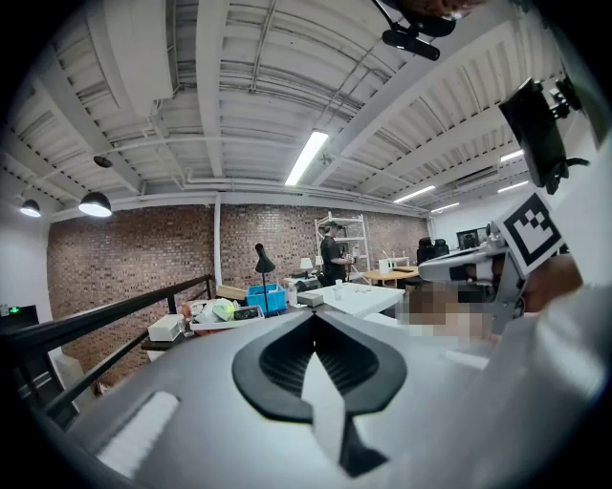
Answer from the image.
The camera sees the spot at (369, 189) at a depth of 138.5 inches.
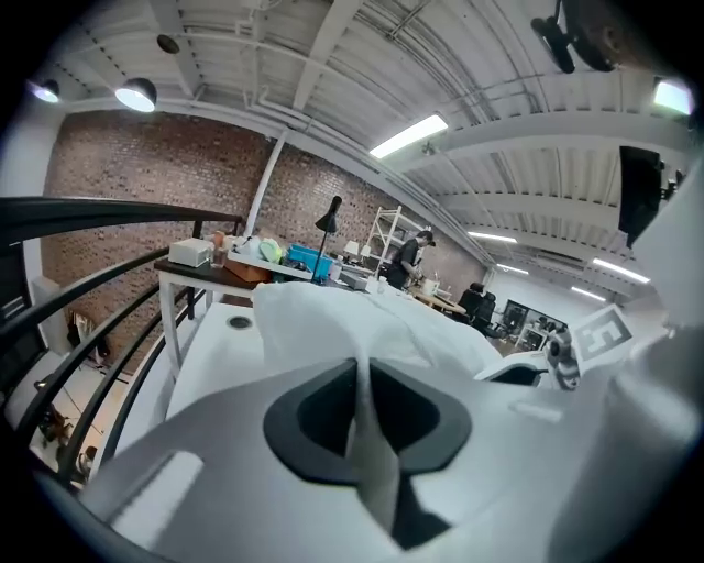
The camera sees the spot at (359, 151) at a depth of 93.5 inches.
